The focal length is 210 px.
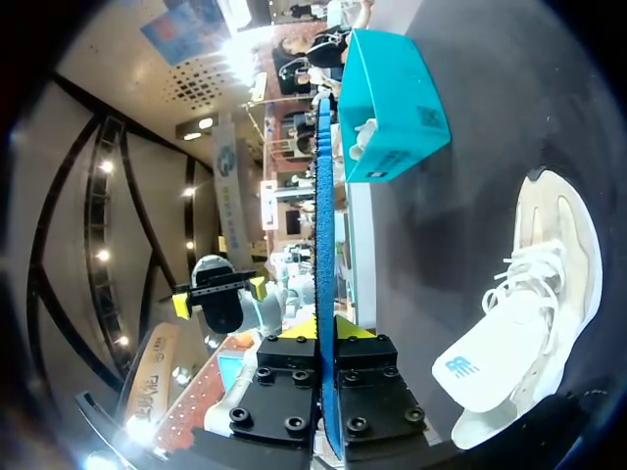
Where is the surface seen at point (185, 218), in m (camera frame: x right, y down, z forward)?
(-5.020, -0.783, 6.024)

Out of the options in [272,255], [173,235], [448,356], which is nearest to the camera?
[448,356]

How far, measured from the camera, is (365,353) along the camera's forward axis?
0.246 feet

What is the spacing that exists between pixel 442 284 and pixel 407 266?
179mm

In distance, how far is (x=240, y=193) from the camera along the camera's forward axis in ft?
21.09

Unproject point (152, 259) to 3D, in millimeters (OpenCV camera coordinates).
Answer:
(-5210, 567, 4471)

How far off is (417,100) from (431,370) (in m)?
0.57

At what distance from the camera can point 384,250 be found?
0.75 meters

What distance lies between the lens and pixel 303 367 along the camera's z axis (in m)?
0.07

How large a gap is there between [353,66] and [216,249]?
8213 millimetres

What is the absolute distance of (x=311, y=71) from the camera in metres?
2.67

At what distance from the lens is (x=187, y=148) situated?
568.3cm

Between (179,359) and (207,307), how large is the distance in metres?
5.63

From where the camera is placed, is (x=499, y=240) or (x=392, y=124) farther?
(x=392, y=124)

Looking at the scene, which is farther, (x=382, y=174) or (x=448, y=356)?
(x=382, y=174)

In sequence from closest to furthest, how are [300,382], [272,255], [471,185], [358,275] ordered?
[300,382], [471,185], [358,275], [272,255]

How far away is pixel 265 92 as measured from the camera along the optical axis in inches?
177.97

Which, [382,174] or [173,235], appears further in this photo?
[173,235]

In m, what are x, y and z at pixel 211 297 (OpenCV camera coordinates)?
(-0.170, 0.082, 0.259)

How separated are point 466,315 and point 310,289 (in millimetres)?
1854

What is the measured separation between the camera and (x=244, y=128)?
18.061 feet

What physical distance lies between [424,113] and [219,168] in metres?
7.34

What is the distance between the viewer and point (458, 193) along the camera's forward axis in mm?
297
